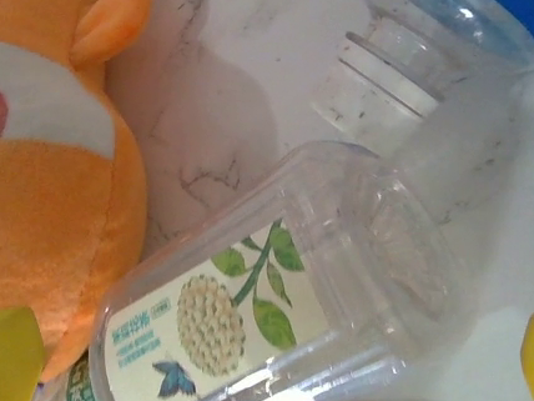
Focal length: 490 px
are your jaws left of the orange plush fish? no
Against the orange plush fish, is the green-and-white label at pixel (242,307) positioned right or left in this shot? right
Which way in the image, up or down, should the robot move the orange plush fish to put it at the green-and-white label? down
